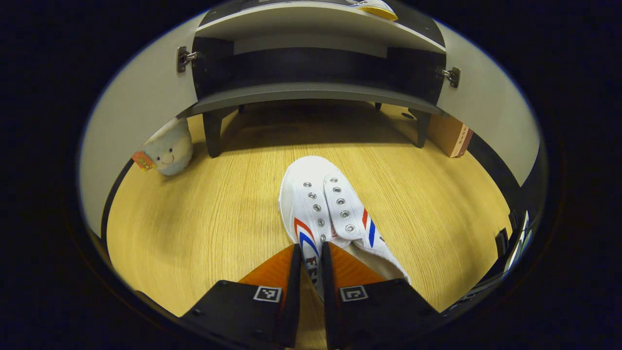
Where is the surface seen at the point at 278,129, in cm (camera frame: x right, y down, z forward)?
(-7.4, -12.3, 33.4)

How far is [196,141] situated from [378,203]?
42.7 cm

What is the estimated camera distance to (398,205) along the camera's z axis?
0.654ft

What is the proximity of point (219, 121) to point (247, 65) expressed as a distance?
198mm

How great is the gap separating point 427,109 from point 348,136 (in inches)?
7.21

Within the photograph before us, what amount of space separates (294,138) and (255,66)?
0.244m

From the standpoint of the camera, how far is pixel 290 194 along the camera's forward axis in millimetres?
180

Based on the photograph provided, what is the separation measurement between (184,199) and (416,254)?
1.181 feet

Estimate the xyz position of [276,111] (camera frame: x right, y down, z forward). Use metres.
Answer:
(-0.101, -0.220, 0.411)

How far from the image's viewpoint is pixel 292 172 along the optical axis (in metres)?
0.200

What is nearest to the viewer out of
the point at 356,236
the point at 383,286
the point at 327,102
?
the point at 383,286

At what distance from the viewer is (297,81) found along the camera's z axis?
0.219 m

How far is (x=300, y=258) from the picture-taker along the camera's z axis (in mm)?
118

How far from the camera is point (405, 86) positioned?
28.8 cm

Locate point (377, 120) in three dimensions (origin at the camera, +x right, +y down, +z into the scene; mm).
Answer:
(190, -183, 386)

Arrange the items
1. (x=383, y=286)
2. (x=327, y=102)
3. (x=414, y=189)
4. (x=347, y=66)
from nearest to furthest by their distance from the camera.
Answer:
1. (x=383, y=286)
2. (x=414, y=189)
3. (x=347, y=66)
4. (x=327, y=102)

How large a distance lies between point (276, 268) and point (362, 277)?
0.063m

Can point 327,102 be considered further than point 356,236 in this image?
Yes

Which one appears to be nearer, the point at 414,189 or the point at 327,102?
the point at 414,189

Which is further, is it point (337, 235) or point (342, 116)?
point (342, 116)

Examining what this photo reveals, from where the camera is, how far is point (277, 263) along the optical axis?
4.14 inches

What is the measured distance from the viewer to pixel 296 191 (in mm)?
179

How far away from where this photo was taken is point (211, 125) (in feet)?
0.732
